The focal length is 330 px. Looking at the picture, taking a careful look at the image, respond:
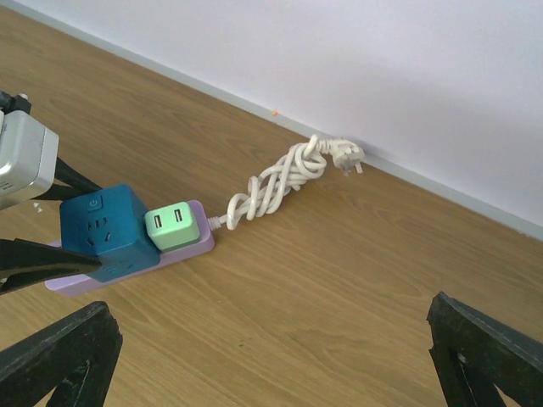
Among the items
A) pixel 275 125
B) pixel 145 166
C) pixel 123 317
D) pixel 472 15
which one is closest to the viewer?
pixel 472 15

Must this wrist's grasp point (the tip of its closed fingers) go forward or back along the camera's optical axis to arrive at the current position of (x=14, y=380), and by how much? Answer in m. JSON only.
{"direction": "back", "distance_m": 0.037}

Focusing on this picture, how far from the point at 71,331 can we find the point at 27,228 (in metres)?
0.371

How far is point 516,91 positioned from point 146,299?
41.2 centimetres

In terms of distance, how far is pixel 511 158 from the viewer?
367 millimetres

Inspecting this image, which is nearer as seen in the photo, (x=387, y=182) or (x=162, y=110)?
(x=387, y=182)

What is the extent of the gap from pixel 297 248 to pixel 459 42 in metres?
0.255

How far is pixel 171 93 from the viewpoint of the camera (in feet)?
1.604

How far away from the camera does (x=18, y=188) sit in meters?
0.175

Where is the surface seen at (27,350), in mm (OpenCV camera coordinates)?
(-47, 28, 64)

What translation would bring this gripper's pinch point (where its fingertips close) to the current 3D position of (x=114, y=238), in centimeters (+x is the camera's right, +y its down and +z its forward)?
(-12.6, -0.6, 16.7)

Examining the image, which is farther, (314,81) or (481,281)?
(314,81)

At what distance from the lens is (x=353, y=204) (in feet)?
1.329

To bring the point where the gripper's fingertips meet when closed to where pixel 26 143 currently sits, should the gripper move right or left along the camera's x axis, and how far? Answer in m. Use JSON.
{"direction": "left", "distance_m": 0.129}

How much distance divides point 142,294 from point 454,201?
0.390m

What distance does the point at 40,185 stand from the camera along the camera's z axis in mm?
178

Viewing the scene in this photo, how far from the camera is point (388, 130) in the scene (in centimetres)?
42.2

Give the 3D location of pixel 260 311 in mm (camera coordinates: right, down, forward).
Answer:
(-13, 107, 332)

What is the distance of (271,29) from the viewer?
1.283 ft

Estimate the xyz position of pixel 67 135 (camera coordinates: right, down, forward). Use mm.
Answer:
(-273, -93, 438)

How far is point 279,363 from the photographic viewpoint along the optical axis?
0.309 metres

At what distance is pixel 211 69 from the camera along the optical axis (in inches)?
19.57

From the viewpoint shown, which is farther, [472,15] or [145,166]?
[145,166]

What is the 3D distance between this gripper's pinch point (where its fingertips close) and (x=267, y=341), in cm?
24.3

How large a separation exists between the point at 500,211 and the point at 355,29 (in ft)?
0.961

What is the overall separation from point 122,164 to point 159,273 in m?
0.159

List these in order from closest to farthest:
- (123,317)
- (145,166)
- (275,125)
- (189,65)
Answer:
(123,317), (145,166), (275,125), (189,65)
